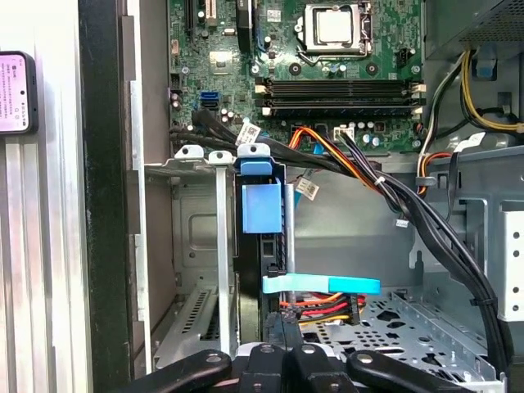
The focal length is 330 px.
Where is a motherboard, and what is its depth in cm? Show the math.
Position in the image: (332, 67)
Opposite edges: (170, 77), (421, 77)
Apparent size = 421 - 170 = 251 px
Actual size ≈ 24.4 cm
Distance = focal length * actual size / apparent size = 330 * 24.4 / 251 = 32.1 cm
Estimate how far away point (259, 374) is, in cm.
9.8
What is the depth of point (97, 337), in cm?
15.7
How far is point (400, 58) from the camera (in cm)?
31.1
